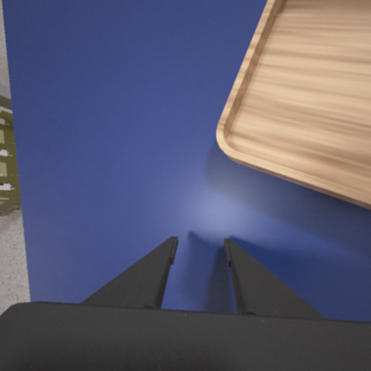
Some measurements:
Is the surface at (105, 2) nearer the camera than the tray at (344, 103) is?
A) No B) Yes
=> A)
Find the real distance, not the image one, between the tray at (344, 103) and the surface at (105, 2).
A) 86.8 centimetres B) 39.9 centimetres C) 58.8 centimetres D) 27.0 centimetres
=> D)
how far away is the surface at (100, 206) from the camera in this shot
A) 39.4 centimetres B) 19.5 centimetres
=> B)
Please verify whether the lens is less than 12 centimetres from the surface at (52, 165).
A) Yes B) No
=> B)
Please tell me the depth of the surface at (73, 239) as seen from the camera.
A) 20.8 centimetres B) 33.0 centimetres
=> A)
